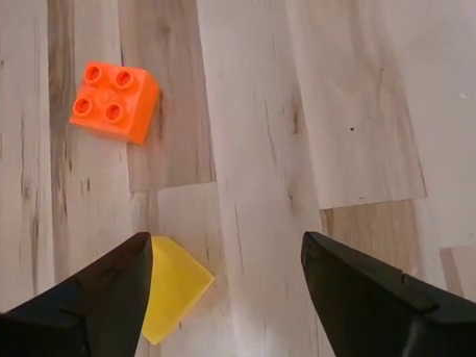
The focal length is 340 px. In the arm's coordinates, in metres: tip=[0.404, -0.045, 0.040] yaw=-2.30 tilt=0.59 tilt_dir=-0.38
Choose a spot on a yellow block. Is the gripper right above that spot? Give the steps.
Yellow block: at (173, 297)
Spot straight below the gripper: (244, 246)
Error right in the picture: about -0.024 m
Error up in the picture: about -0.019 m
Picture right, in the arm's axes = (cos(yaw), sin(yaw)) = (cos(-2.30), sin(-2.30)) = (-0.666, -0.746)
Picture up, in the arm's axes = (-sin(yaw), cos(yaw)) = (0.746, -0.666)
Move = error right * picture right + error up * picture up = -0.024 * (-0.666, -0.746) + (-0.019) * (0.746, -0.666) = (0.002, 0.031) m
Goal = tip + move = (0.404, -0.045) + (0.002, 0.031) = (0.406, -0.014) m
Distance to move = sqrt(0.002^2 + 0.031^2) = 0.031 m
Lined up (within 0.02 m)? 0.031 >= 0.02, so no
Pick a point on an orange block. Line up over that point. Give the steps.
Orange block: at (115, 100)
Spot straight below the gripper: (244, 246)
Error right in the picture: about -0.056 m
Error up in the picture: about 0.068 m
Picture right, in the arm's axes = (cos(yaw), sin(yaw)) = (cos(-2.30), sin(-2.30)) = (-0.666, -0.746)
Picture up, in the arm's axes = (-sin(yaw), cos(yaw)) = (0.746, -0.666)
Move = error right * picture right + error up * picture up = -0.056 * (-0.666, -0.746) + 0.068 * (0.746, -0.666) = (0.088, -0.004) m
Goal = tip + move = (0.404, -0.045) + (0.088, -0.004) = (0.492, -0.049) m
Distance to move = sqrt(0.088^2 + (-0.004)^2) = 0.088 m
Already lined up (within 0.02 m)? 0.088 >= 0.02, so no
